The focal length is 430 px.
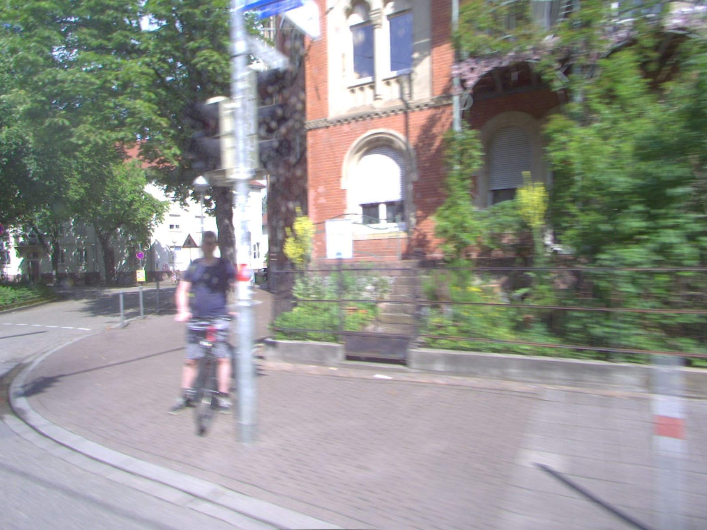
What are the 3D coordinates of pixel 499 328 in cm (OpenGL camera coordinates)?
(185, -78, -565)

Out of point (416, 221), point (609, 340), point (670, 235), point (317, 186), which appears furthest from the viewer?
point (317, 186)

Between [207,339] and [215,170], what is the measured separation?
1.56m

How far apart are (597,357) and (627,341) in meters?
0.38

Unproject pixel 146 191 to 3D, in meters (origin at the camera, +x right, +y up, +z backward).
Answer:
(-20.38, 7.01, -41.70)

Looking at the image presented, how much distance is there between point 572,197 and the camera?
8.11 m

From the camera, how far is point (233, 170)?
3.68 m

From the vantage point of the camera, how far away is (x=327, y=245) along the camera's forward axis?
40.5ft

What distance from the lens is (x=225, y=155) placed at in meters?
3.40

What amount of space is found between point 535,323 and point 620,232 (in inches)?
60.7

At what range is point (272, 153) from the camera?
3429mm

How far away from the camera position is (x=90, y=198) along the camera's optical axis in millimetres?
29640

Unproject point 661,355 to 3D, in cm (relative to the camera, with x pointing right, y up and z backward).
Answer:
(310, -88, -458)

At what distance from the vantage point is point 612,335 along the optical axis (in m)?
4.88

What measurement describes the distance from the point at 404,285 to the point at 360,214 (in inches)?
156

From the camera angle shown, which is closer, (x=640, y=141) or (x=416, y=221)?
(x=640, y=141)

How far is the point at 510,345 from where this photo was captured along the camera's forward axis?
5240 millimetres

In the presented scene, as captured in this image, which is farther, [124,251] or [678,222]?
[124,251]

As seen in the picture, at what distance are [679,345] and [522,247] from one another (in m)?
3.84

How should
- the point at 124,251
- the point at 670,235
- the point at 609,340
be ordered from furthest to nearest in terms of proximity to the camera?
the point at 124,251, the point at 609,340, the point at 670,235

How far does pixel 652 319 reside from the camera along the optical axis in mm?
4659

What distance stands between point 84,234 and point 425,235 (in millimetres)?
45127

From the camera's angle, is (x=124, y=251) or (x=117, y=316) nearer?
(x=117, y=316)
